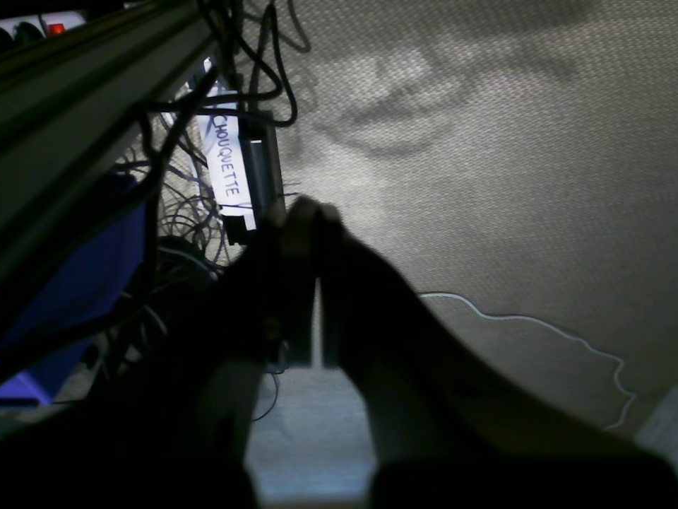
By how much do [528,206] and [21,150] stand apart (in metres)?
0.821

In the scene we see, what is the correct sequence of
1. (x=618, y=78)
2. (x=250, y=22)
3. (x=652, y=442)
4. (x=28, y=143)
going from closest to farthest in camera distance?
(x=28, y=143)
(x=250, y=22)
(x=618, y=78)
(x=652, y=442)

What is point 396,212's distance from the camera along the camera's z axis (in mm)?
781

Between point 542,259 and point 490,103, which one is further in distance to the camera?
point 542,259

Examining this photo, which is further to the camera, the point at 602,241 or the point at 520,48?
the point at 602,241

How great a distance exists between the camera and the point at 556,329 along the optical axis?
41.01 inches

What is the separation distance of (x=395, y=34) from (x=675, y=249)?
0.785 metres

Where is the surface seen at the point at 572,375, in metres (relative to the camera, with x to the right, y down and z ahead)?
(0.671, 0.351, 1.175)

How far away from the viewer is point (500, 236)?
0.836 metres

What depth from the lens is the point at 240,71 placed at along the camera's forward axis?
0.574 m

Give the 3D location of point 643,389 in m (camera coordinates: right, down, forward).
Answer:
(0.921, 0.411, 1.246)

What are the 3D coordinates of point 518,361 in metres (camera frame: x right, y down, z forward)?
(0.493, 0.296, 1.113)

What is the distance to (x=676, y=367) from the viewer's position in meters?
1.189

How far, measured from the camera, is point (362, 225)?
79.2 centimetres

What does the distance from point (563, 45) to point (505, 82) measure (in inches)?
3.63

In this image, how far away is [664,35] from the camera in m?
0.626

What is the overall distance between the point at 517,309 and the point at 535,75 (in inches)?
21.61

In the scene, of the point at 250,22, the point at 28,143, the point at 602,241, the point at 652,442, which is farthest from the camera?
the point at 652,442

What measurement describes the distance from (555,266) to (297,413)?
0.858 metres

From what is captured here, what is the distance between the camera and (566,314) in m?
1.009

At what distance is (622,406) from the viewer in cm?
130.3

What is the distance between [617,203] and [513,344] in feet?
1.425

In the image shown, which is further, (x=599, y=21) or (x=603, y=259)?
(x=603, y=259)
